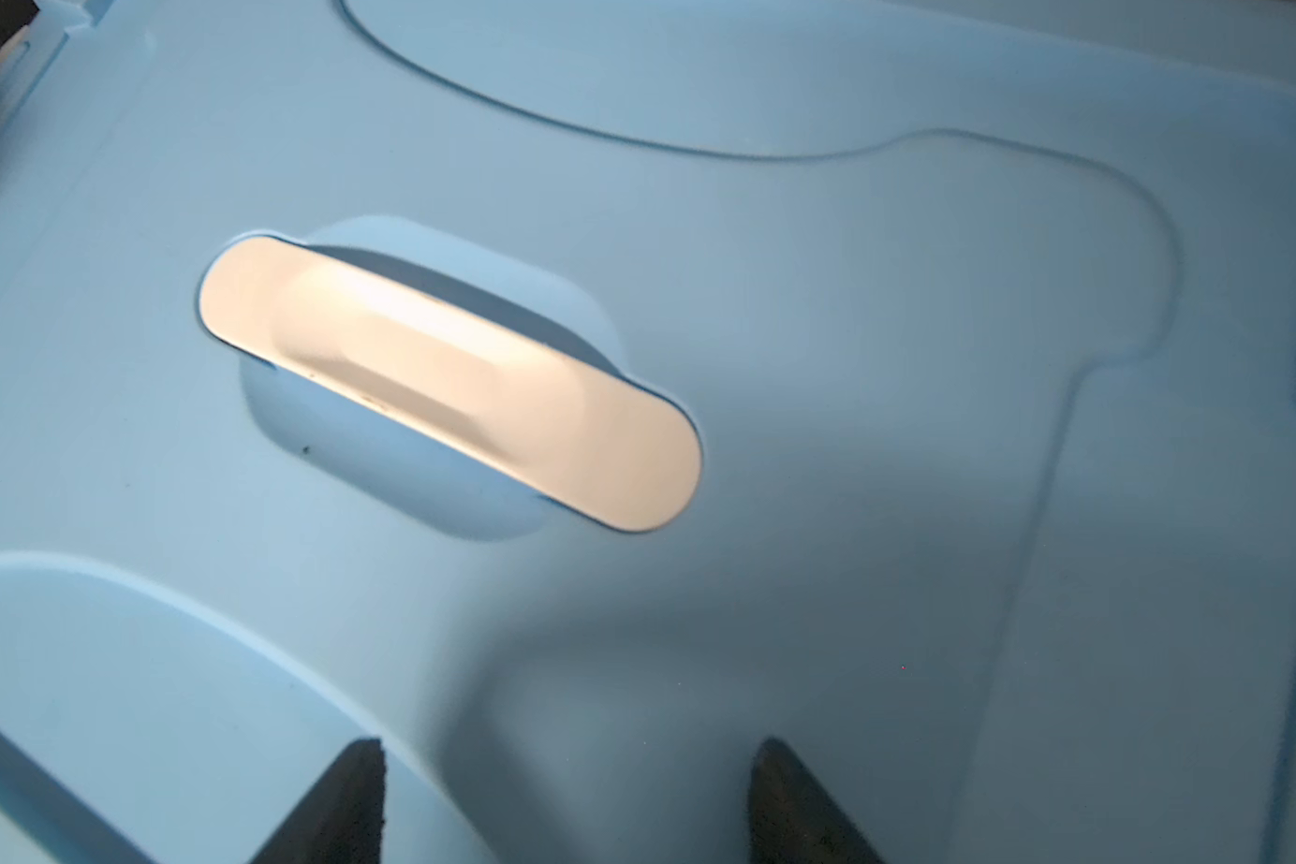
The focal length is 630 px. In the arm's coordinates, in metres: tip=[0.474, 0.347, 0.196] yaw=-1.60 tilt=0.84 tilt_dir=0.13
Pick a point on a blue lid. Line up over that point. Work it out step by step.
Blue lid: pixel (1033, 248)
Going straight down, the gripper lands at: (566, 768)
Gap right in the image ≈ 0.084 m
Gap up in the image ≈ 0.077 m
Image right, in the arm's axes = (cos(yaw), sin(yaw)) = (cos(-1.60), sin(-1.60)) = (-0.029, -1.000)
Image up, in the arm's axes = (-sin(yaw), cos(yaw)) = (1.000, -0.029)
Move = gap right × image right + gap up × image up = 0.084 × (-0.029, -1.000) + 0.077 × (1.000, -0.029) = (0.075, -0.086) m
Target = tip + move = (0.474, 0.347) + (0.075, -0.086) = (0.549, 0.261) m
Distance to move = √(0.075² + (-0.086)²) = 0.114 m
Lined up to begin with (within 0.02 m)? 0.114 ≥ 0.02, so no
